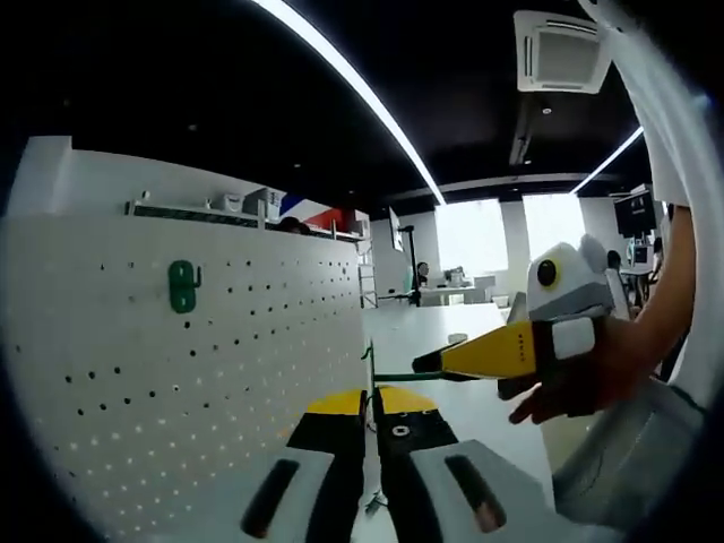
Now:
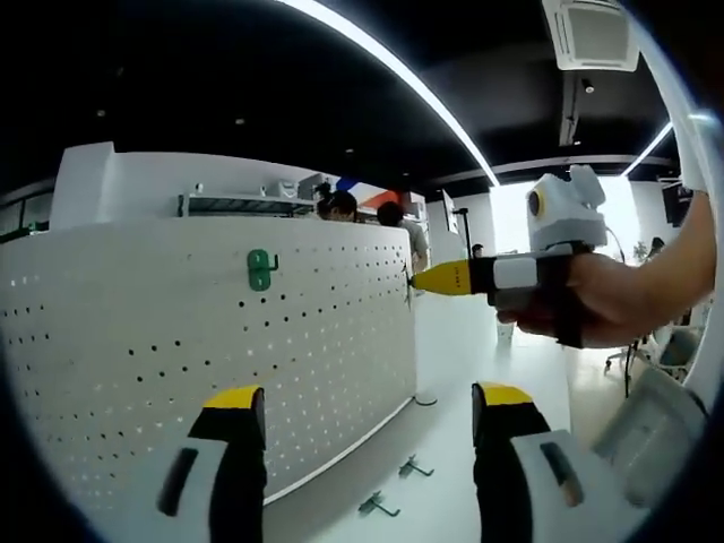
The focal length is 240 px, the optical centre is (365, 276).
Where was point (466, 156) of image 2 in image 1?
[414, 174]
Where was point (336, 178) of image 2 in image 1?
[282, 193]
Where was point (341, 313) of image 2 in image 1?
[280, 340]
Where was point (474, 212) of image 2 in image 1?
[419, 230]
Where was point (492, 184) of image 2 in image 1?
[438, 203]
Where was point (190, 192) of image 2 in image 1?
[137, 200]
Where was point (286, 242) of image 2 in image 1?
[216, 253]
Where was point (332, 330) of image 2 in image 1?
[271, 360]
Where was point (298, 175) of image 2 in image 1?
[244, 189]
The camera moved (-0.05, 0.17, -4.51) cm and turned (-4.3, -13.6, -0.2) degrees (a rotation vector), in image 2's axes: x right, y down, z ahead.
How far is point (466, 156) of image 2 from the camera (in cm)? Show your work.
In image 1: (414, 174)
Lens distortion: too large to triangulate
Depth ≈ 382.2 cm
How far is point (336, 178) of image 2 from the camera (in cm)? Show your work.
In image 1: (282, 193)
Lens distortion: too large to triangulate
Depth ≈ 383.5 cm
